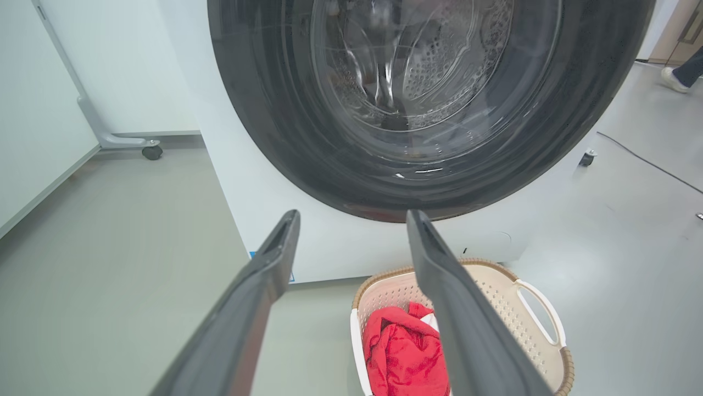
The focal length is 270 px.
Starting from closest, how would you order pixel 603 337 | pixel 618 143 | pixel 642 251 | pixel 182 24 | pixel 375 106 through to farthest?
pixel 182 24 → pixel 375 106 → pixel 603 337 → pixel 642 251 → pixel 618 143

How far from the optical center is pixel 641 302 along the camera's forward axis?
60.0cm

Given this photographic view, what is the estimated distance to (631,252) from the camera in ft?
2.359

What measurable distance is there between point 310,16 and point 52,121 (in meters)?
0.952

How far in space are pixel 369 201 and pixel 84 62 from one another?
1.025 meters

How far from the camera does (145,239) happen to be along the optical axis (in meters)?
0.627

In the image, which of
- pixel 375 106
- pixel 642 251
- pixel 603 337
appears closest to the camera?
pixel 375 106

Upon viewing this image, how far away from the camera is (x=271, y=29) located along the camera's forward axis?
26.9 cm

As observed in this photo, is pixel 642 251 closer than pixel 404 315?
No

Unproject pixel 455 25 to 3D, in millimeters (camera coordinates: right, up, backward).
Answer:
(128, 230, -329)

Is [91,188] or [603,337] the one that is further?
[91,188]

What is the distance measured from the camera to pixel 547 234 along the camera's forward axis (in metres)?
0.743

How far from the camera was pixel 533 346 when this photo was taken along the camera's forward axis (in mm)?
386

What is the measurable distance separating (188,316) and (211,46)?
462 millimetres

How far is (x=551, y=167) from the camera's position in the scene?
1.309ft

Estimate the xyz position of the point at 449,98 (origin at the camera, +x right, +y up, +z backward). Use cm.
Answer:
(14.2, 16.1, -39.0)

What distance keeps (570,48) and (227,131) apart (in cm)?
43.4

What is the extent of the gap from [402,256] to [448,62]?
0.356 m

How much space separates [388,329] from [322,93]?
33.6cm

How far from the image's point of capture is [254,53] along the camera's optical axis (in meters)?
0.277

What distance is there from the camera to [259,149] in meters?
0.355

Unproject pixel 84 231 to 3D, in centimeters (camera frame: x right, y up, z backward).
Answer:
(-64.9, -5.4, -62.6)

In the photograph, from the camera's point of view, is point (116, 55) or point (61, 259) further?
point (116, 55)
